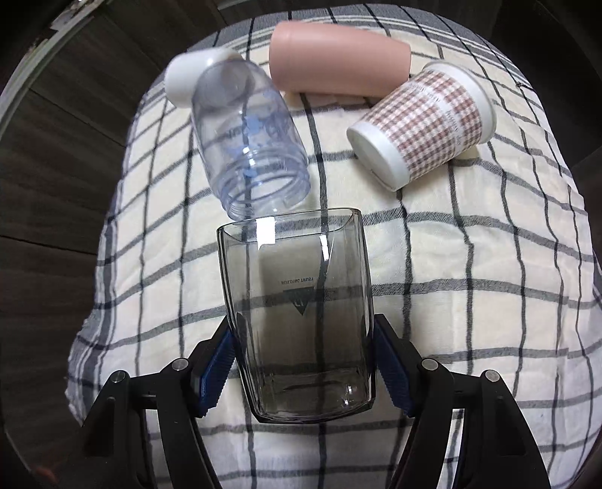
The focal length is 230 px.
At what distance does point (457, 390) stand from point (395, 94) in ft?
0.522

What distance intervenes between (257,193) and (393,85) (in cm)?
13.4

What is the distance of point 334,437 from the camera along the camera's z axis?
13.8 cm

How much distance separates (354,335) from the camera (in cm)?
9.6

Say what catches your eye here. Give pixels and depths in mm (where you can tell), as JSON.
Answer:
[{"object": "pink cup", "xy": [339, 62], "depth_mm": 124}, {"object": "smoky clear square glass cup", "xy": [297, 312]}, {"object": "white cup", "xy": [188, 75], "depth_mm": 143}, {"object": "checked paper cup", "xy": [421, 124], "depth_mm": 103}, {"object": "checked cloth", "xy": [470, 282], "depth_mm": 135}, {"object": "clear plastic jar", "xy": [252, 143]}]

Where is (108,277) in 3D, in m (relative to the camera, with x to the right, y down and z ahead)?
(-0.230, 0.022, 0.201)

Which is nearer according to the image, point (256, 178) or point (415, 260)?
point (256, 178)

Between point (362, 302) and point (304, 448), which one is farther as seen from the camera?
point (304, 448)

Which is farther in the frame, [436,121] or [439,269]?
[439,269]

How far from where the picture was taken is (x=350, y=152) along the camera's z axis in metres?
0.164

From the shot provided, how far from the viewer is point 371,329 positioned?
98 mm

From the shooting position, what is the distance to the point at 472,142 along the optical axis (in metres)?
0.111

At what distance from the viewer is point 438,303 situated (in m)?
0.138

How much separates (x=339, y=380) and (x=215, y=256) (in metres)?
0.130

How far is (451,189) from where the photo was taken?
0.478 feet

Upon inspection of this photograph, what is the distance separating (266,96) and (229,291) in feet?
0.403

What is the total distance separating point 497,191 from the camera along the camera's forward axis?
0.136 meters

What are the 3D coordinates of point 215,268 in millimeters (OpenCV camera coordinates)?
(-69, 7, 172)
